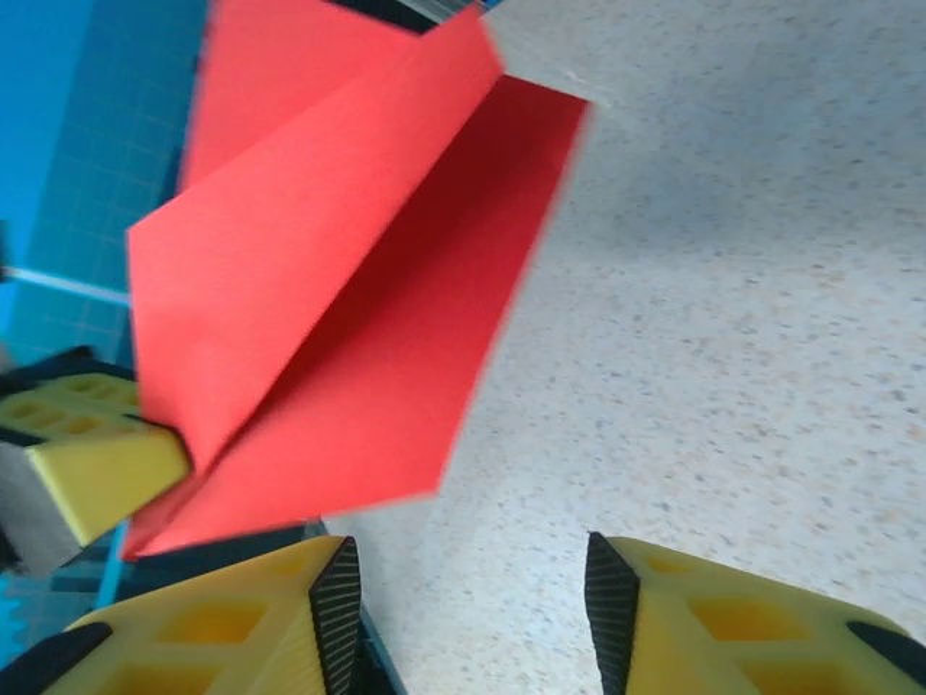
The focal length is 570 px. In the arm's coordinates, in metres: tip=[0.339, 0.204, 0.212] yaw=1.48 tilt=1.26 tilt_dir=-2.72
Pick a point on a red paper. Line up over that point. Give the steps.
Red paper: pixel (323, 285)
Going straight down, the gripper lands: right of the image
Error right in the image ≈ -0.019 m
Error up in the image ≈ 0.058 m
Image right, in the arm's axes = (cos(yaw), sin(yaw)) = (cos(1.48), sin(1.48)) = (0.091, 0.996)
Image up, in the arm's axes = (-sin(yaw), cos(yaw)) = (-0.996, 0.091)
Move = error right * image right + error up * image up = -0.019 * (0.091, 0.996) + 0.058 * (-0.996, 0.091) = (-0.059, -0.014) m
New position = tip + move = (0.339, 0.204) + (-0.059, -0.014) = (0.280, 0.190) m
Distance to move = sqrt((-0.059)^2 + (-0.014)^2) = 0.061 m
Already lined up (within 0.02 m)? 0.061 >= 0.02, so no
